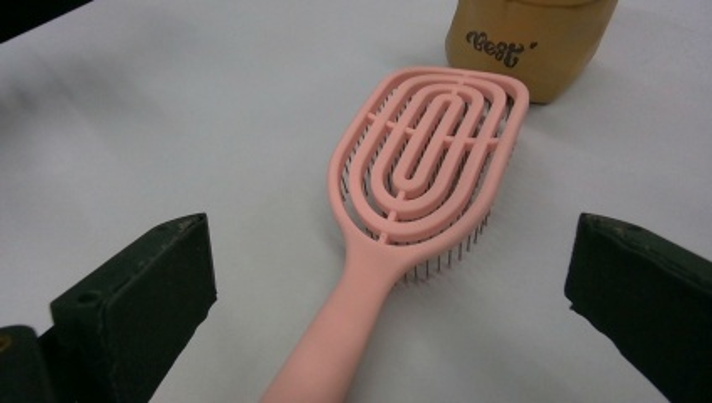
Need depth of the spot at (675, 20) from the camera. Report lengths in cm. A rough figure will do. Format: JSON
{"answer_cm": 23}
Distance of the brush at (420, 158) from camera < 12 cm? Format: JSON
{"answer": false}
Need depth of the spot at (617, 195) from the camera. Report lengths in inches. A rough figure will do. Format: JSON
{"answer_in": 7}
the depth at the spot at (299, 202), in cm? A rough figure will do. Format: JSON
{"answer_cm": 19}
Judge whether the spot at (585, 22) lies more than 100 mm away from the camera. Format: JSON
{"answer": true}
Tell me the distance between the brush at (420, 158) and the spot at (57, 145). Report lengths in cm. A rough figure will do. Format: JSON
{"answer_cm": 25}
